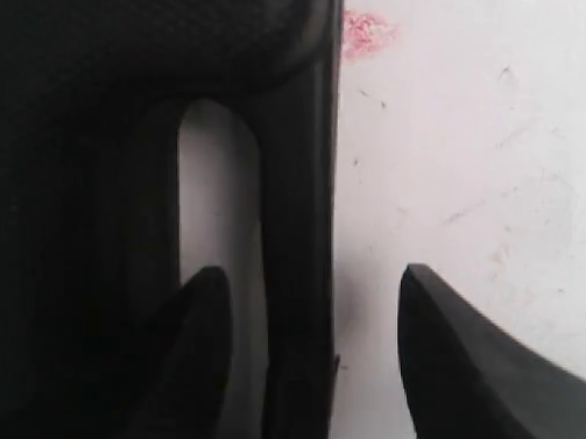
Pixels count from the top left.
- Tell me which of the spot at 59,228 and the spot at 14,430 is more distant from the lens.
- The spot at 59,228.
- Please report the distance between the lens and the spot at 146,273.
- 13 centimetres.
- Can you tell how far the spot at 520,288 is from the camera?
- 14 centimetres.
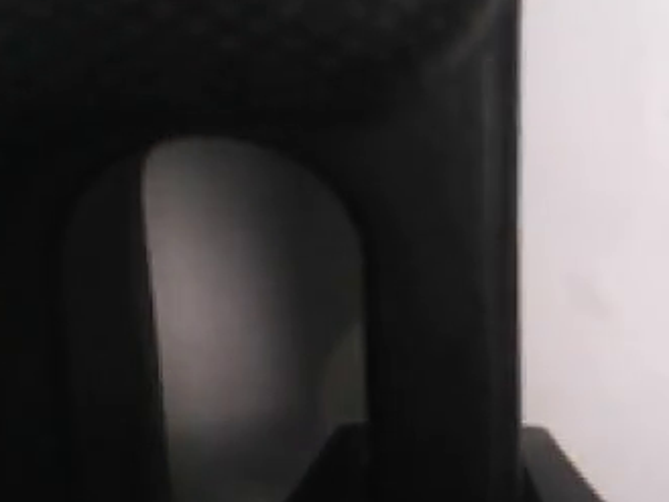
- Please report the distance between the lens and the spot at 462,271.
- 8 centimetres.
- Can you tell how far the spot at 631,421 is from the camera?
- 13 centimetres.
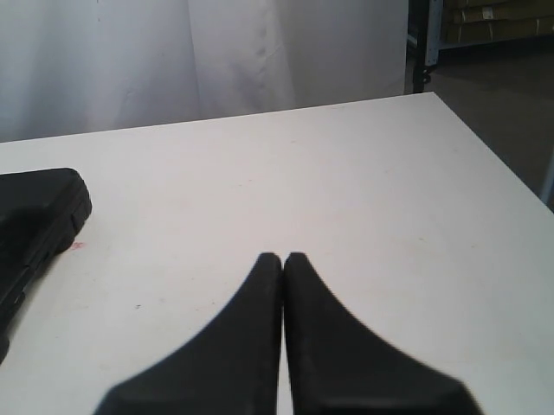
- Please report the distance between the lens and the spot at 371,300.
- 35 centimetres.
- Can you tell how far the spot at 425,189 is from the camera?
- 48 centimetres.
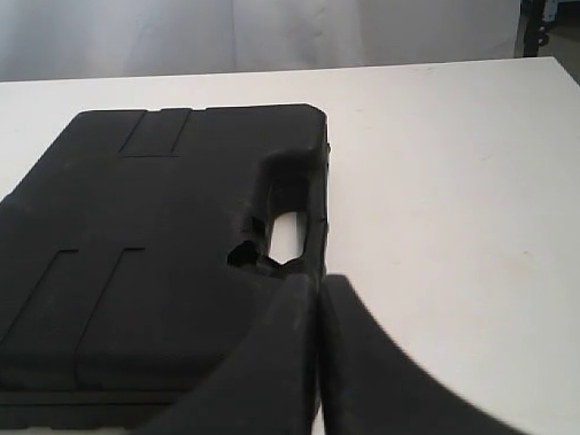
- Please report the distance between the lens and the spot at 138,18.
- 78 centimetres.
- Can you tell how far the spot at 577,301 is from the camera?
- 36 centimetres.
